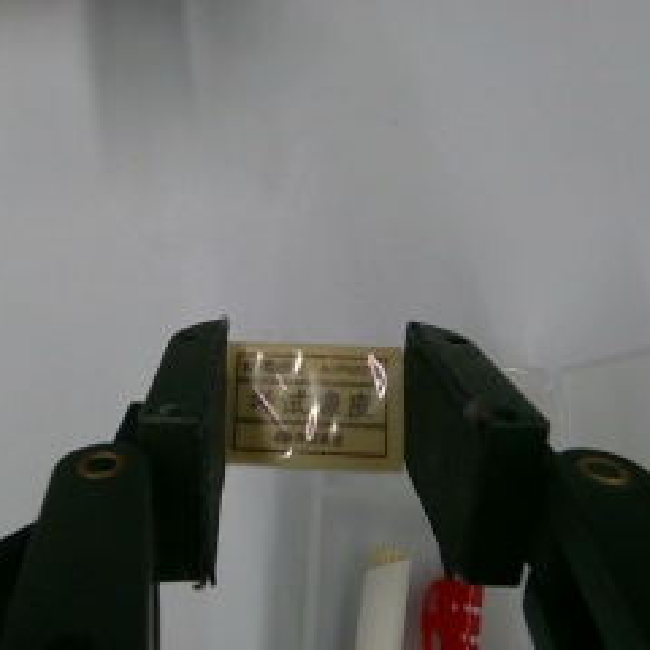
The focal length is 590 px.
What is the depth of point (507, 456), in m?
0.070
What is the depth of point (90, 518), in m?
0.060
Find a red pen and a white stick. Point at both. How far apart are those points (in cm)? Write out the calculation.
Red pen: pixel (461, 610), depth ≈ 16.7 cm
White stick: pixel (380, 599), depth ≈ 16.6 cm
Difference across the image ≈ 2.4 cm
Depth difference = 16.7 - 16.6 = 0.1 cm
Total distance = √(difference across the image² + depth difference²) = √(2.4² + 0.1²) = 2.4 cm
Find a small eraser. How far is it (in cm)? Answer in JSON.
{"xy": [312, 407], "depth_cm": 9.6}
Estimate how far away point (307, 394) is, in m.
0.097
